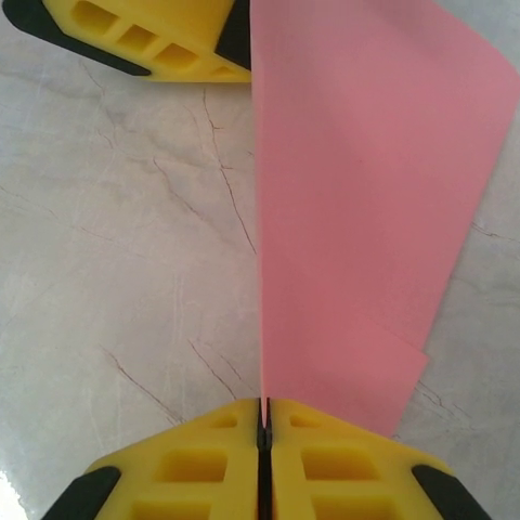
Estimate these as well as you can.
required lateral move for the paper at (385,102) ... Right
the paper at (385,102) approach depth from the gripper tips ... 8.5 cm
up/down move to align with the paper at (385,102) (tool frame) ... 5.7 cm up
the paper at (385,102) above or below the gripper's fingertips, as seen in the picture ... Above
